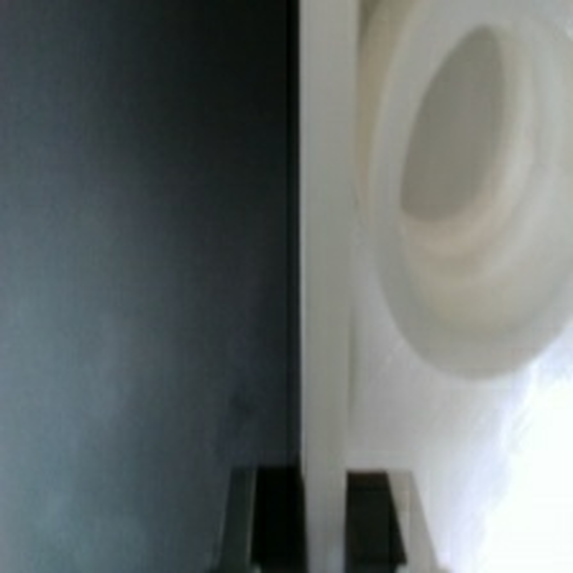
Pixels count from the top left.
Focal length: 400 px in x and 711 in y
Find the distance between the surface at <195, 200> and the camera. 8.8 centimeters
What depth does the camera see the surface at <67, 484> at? 10.6 centimeters
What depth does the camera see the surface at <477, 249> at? 8.0 centimeters
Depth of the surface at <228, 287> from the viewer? 9.2 centimeters
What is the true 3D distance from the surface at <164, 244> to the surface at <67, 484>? 4.9 centimeters
